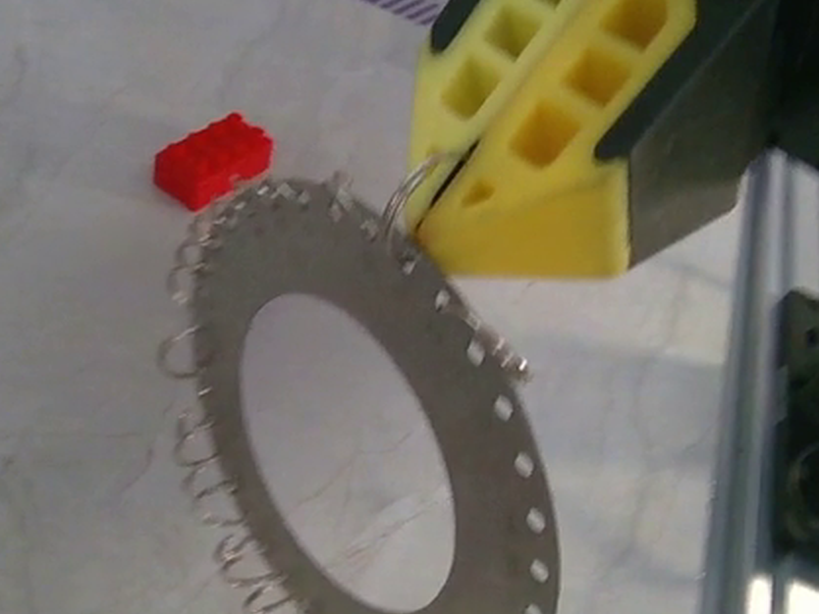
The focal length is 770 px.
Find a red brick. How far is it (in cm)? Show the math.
Position in the image: (217, 157)
Edge pixels: (161, 191), (264, 129)
Span in the image = sqrt((264 - 161)^2 + (191 - 129)^2) = 120 px
True span ≈ 6.8 cm
Depth = focal length * true span / span in the image = 770 * 6.8 / 120 = 43.6 cm
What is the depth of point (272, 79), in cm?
50.9
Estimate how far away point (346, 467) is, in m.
0.333
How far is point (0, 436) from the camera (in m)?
0.305
